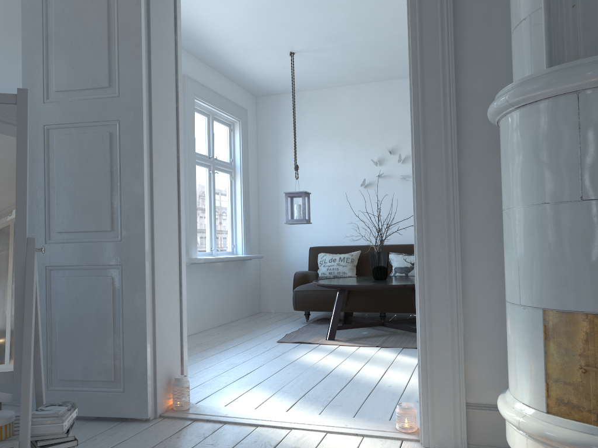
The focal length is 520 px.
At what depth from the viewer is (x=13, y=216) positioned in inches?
79.1

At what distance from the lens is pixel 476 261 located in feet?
6.97

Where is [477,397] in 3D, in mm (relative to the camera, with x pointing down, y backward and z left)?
(709, -2106, -727)

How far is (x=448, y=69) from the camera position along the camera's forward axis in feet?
7.00

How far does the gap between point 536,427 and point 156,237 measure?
188cm

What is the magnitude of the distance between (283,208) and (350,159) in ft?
3.45

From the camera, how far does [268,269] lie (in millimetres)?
6705

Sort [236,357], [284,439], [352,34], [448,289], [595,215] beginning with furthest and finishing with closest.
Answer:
[352,34] > [236,357] > [284,439] > [448,289] > [595,215]

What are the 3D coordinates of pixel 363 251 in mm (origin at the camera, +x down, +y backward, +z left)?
(325, -6054, -752)

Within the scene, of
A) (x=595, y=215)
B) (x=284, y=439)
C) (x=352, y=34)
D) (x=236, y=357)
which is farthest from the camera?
(x=352, y=34)

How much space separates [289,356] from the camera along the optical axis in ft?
13.0

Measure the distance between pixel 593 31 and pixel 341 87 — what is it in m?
4.99

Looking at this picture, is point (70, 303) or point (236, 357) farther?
point (236, 357)

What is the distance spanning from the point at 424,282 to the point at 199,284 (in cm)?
350

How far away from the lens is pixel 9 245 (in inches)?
78.4

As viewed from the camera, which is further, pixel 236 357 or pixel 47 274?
pixel 236 357

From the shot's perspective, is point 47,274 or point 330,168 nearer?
point 47,274

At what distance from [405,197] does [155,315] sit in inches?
164

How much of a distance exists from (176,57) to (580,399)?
2.51 metres

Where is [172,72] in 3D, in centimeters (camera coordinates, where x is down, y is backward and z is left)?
(-82, -284, 69)

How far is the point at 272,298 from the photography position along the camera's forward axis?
668cm

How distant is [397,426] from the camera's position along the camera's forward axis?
90.0 inches

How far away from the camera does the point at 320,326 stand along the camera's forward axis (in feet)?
17.5
